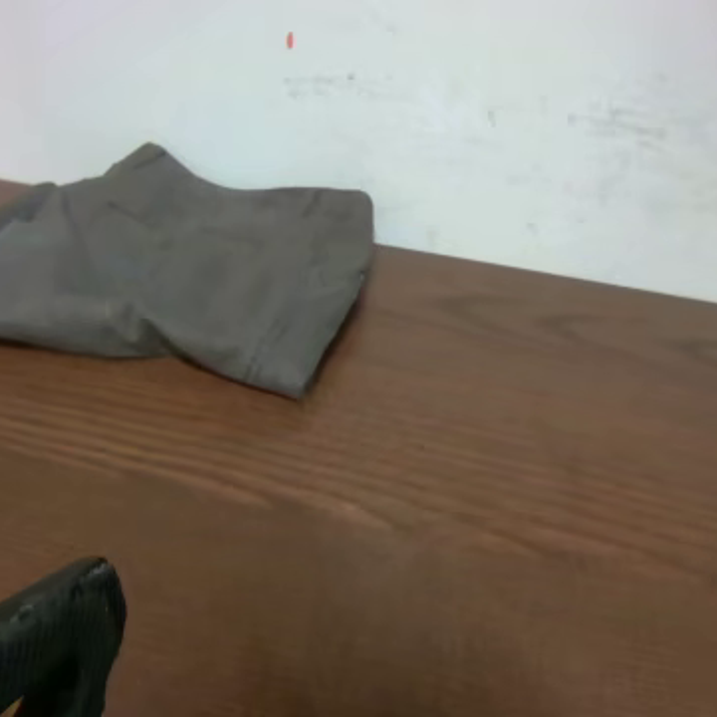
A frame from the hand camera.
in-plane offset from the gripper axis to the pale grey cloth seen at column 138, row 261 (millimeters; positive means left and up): [+209, -68]
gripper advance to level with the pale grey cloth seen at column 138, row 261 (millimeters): 377
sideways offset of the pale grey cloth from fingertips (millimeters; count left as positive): +209
